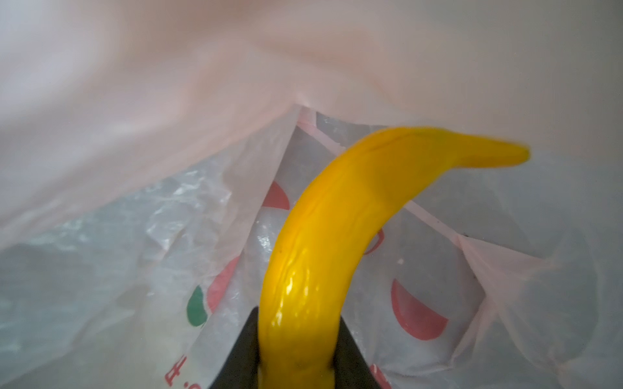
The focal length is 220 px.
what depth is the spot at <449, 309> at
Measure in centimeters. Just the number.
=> 20.4
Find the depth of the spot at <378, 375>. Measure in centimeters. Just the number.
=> 18.8
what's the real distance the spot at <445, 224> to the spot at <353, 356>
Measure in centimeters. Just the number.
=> 19.9
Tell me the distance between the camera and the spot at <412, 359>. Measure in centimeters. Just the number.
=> 19.4
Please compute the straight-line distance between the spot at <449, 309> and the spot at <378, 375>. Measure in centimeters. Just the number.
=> 8.7
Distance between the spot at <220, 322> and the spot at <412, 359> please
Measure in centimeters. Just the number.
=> 17.1
